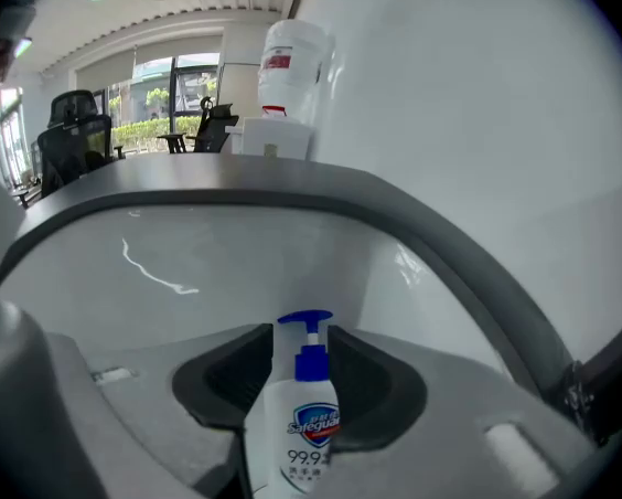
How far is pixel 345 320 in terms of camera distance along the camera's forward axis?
0.138 m

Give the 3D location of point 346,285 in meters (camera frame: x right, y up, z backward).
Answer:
(0.031, -0.031, -0.141)

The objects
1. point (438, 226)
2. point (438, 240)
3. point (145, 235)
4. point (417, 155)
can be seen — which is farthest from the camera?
point (417, 155)

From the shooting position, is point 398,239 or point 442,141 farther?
point 442,141

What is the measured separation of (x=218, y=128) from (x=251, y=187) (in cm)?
188.4

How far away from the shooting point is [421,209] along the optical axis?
0.594 ft

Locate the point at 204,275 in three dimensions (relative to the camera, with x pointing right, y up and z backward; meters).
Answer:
(-0.086, -0.022, -0.120)

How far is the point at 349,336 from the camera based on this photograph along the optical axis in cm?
8.4

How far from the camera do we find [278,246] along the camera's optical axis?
0.135m

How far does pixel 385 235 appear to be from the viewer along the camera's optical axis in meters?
0.133

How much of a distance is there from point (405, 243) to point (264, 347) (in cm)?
12.2

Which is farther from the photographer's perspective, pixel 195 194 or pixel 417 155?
pixel 417 155

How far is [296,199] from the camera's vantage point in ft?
0.423

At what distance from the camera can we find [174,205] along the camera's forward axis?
101mm

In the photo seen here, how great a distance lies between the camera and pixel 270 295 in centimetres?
13.9

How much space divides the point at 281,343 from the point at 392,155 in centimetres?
32.2

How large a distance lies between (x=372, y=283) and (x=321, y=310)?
0.049 metres

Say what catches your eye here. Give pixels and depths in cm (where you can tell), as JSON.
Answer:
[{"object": "white pump bottle", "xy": [297, 444]}, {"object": "white sink basin", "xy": [156, 288]}, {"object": "dark countertop", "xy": [276, 184], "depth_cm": 13.6}]
